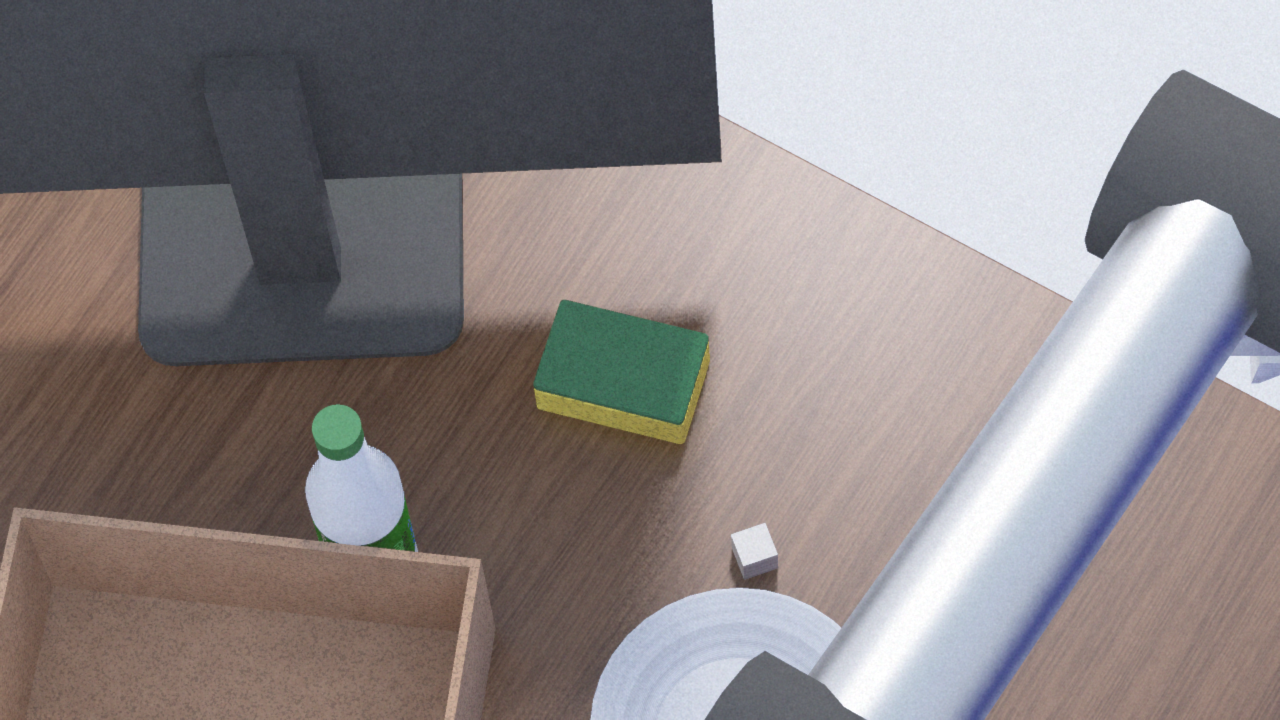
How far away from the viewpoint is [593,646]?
2.70 meters

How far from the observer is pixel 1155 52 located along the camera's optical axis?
360.3 centimetres

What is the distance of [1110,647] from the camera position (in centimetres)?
268.7

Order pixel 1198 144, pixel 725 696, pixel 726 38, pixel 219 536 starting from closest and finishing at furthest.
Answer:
pixel 725 696, pixel 1198 144, pixel 219 536, pixel 726 38

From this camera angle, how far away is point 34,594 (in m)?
2.69

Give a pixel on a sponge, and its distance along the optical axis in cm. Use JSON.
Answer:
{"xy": [622, 371], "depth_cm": 274.4}

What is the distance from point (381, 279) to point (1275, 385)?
0.96m

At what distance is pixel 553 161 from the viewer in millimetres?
2720

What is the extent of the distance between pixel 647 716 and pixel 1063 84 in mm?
1093

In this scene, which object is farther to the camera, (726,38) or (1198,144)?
(726,38)

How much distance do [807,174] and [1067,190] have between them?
0.75 m

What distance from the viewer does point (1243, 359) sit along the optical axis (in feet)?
11.40

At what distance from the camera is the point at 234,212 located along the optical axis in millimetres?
2838

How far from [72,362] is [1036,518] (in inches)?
38.74

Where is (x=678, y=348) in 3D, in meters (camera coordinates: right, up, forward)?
(0.025, 0.008, 2.749)

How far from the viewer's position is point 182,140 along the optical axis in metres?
2.68

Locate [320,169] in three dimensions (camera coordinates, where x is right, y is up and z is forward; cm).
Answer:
(-20.8, 12.4, 271.1)

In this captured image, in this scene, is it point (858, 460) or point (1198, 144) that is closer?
point (1198, 144)

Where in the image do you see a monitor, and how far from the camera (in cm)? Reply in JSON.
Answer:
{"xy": [333, 145], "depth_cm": 269.2}
